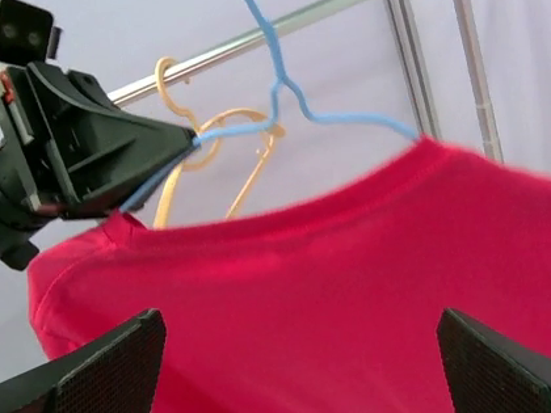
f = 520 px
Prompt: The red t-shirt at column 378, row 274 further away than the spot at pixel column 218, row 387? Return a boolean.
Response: False

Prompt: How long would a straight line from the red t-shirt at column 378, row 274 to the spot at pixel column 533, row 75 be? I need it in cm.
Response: 53.4 centimetres

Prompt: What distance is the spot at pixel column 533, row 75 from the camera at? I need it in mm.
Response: 725 millimetres

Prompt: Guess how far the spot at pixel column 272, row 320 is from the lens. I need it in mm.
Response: 366 millimetres

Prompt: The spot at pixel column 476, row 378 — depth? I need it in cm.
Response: 11.4 centimetres

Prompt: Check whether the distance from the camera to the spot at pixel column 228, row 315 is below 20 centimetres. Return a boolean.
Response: False

